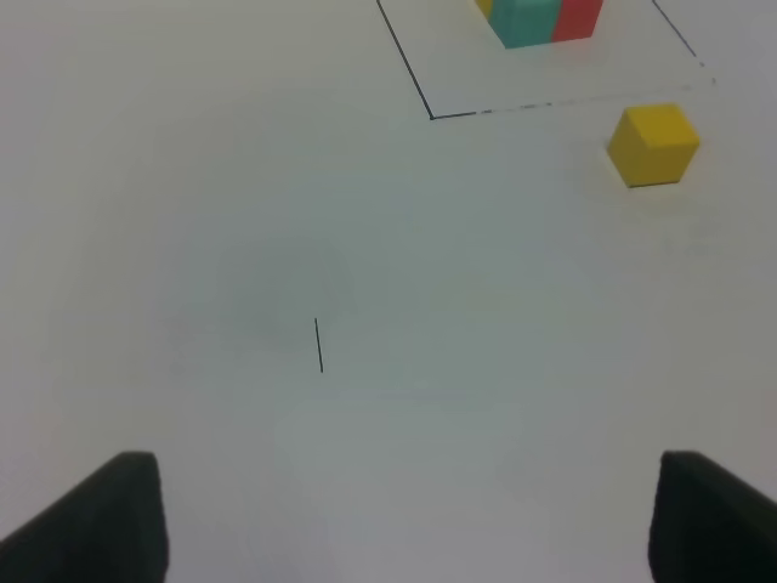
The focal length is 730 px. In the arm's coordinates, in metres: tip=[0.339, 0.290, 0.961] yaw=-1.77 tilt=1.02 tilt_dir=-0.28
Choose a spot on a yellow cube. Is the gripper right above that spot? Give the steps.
Yellow cube: pixel (653, 145)
Spot straight below the gripper: below the image
Offset right in the image ≈ 0.192 m
Offset up in the image ≈ 0.308 m
Image right, in the arm's axes = (cos(yaw), sin(yaw)) = (cos(-1.77), sin(-1.77)) = (-0.198, -0.980)
Image up, in the arm's axes = (-sin(yaw), cos(yaw)) = (0.980, -0.198)
Move = offset right · image right + offset up · image up = 0.192 · (-0.198, -0.980) + 0.308 · (0.980, -0.198) = (0.264, -0.249) m
New position = tip + move = (0.339, 0.290) + (0.264, -0.249) = (0.603, 0.041) m
Distance to move = √(0.264² + (-0.249)²) = 0.363 m
Lined up (within 0.02 m)? 0.363 ≥ 0.02, so no
